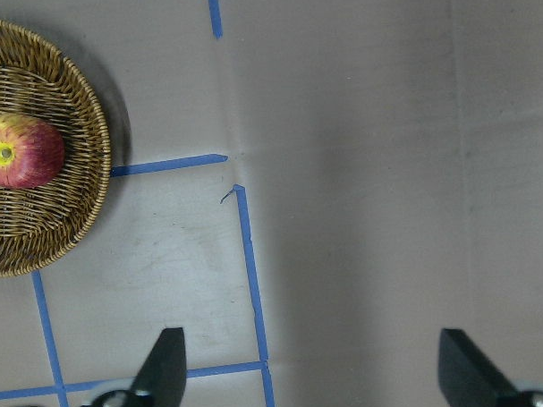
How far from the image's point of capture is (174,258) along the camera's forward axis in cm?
45.8

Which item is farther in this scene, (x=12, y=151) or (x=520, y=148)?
(x=520, y=148)

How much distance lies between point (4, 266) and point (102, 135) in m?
0.171

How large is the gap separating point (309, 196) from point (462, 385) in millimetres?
334

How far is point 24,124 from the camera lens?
0.388 metres

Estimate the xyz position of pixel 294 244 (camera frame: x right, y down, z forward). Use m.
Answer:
(0.025, 0.045, 0.455)

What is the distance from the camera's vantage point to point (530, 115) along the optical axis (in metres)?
0.431

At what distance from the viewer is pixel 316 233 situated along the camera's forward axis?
0.452 m

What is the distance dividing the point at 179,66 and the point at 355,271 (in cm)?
28.5

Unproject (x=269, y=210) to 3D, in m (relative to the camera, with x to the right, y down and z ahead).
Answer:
(-0.002, 0.008, 0.449)

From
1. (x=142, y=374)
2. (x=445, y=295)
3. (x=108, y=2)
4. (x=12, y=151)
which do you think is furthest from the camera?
(x=445, y=295)

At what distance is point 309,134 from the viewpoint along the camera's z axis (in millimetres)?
435

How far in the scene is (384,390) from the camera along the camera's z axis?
483 millimetres

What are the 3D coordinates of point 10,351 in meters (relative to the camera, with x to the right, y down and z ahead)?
(-0.299, 0.170, 0.478)

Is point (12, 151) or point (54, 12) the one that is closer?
point (12, 151)

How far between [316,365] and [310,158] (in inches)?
9.28

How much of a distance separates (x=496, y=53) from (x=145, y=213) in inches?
15.70

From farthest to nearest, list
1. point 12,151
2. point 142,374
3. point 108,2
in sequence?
point 108,2, point 12,151, point 142,374

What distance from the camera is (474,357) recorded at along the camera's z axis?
0.379 ft

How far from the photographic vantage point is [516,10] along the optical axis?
412mm

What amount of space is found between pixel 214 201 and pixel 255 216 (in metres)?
0.047

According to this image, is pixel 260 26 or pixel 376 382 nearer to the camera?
pixel 260 26

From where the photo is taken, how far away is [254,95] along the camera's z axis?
0.429 meters
